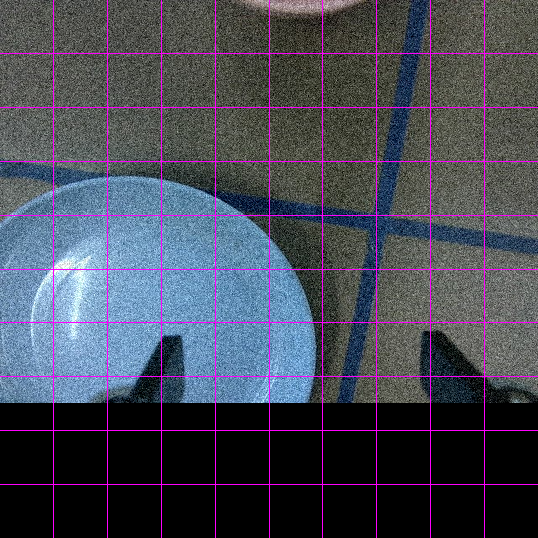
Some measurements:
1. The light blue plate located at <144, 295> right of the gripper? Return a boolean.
false
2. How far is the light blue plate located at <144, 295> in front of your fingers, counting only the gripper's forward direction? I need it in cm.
7.0
